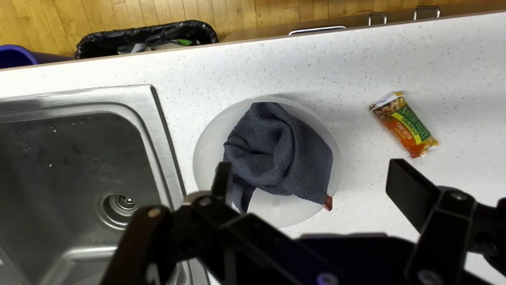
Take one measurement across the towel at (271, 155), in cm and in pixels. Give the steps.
Physical size ≈ 15.6 cm
Edges: (223, 160), (331, 150)
Size in pixels = √((331 - 223)² + (160 - 150)²) = 108 px
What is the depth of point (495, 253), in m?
0.114
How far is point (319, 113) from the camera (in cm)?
44.1
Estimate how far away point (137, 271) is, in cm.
8.2
